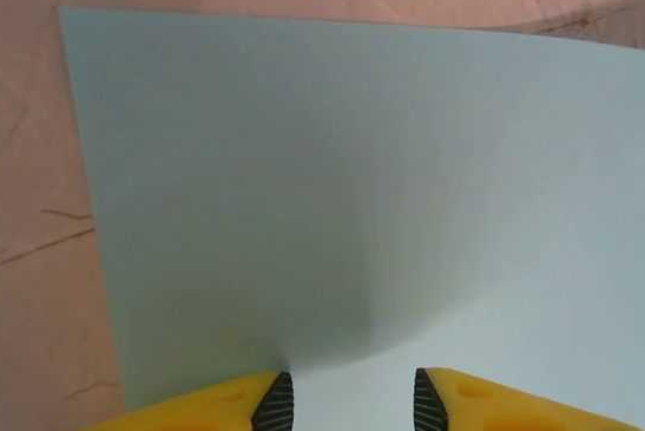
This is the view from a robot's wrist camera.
1. How far past the fingertips, in the pointing direction, is the paper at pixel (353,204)? Measure in metres.
0.008 m.
2. sideways + vertical offset from gripper axis to the paper
Options: 0.001 m to the right, 0.037 m down | 0.001 m to the right, 0.037 m up
0.001 m to the right, 0.037 m up
